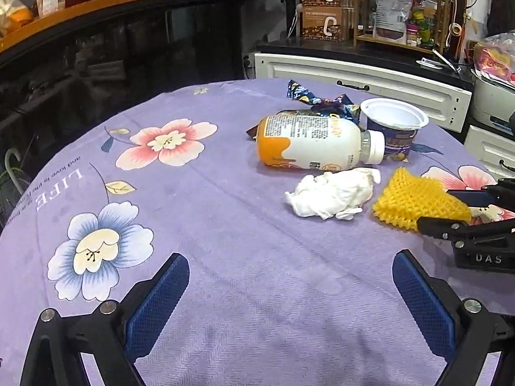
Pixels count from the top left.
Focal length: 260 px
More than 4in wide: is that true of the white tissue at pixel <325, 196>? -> No.
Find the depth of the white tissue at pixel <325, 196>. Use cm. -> 23.4cm.
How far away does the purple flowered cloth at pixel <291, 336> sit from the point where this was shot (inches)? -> 6.0in.
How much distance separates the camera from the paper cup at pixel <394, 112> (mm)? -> 337mm.
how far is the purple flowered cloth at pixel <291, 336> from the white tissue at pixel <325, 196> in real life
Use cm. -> 12.8cm.
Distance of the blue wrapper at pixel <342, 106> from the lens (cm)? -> 34.2cm.
